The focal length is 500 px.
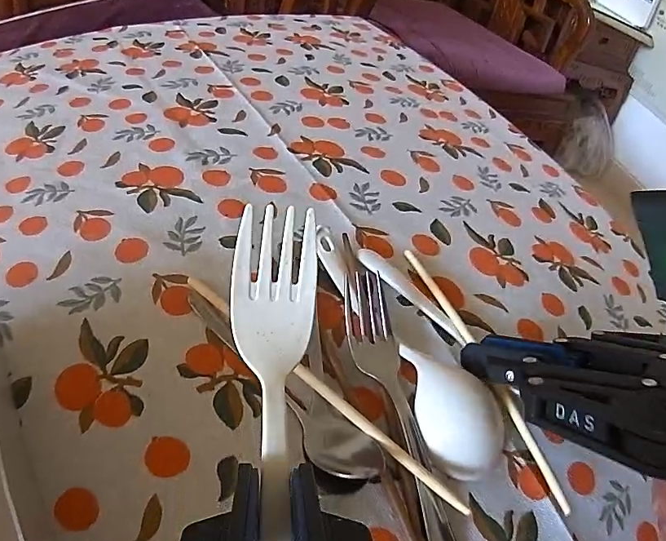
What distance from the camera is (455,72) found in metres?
0.949

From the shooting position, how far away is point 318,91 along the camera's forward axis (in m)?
0.493

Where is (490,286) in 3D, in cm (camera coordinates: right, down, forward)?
(11.0, 0.9, 33.9)

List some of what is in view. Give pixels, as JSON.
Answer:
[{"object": "white fork", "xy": [275, 323]}]

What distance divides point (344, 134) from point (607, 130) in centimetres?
159.2

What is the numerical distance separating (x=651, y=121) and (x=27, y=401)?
76.37 inches

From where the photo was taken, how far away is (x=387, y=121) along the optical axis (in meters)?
0.476

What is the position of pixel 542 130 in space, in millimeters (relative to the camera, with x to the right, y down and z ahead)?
(556, -384, 1219)

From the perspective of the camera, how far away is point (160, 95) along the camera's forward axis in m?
0.435

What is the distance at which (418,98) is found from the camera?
1.760 ft

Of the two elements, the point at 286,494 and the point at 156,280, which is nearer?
the point at 286,494

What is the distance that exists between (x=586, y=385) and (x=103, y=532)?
0.706ft

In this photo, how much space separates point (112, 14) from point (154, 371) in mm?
960

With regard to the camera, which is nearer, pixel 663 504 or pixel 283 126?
pixel 663 504

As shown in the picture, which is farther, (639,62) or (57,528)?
(639,62)

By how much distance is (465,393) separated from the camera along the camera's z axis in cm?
24.3

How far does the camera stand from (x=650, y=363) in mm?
202

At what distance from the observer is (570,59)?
3.864ft
